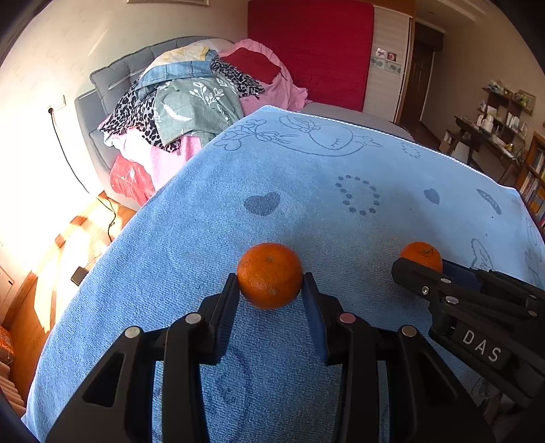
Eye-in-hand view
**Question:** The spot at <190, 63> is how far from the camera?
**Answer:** Its depth is about 735 millimetres.

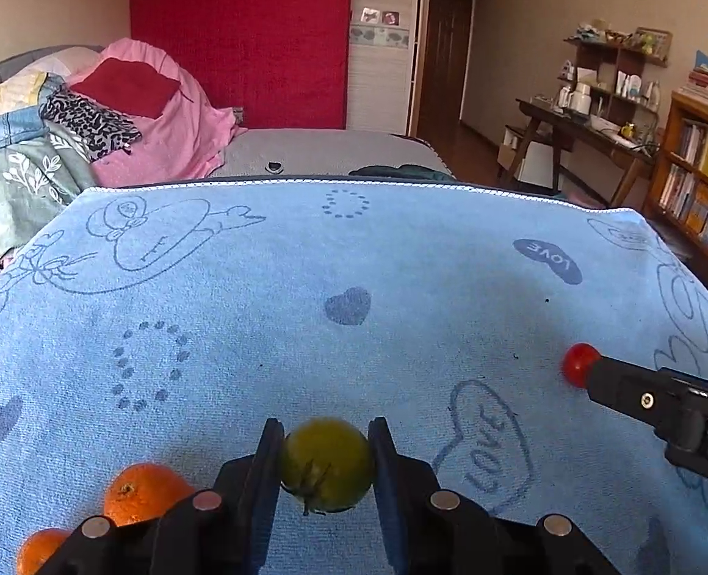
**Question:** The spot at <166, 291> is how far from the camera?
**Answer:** Its depth is about 237 millimetres.

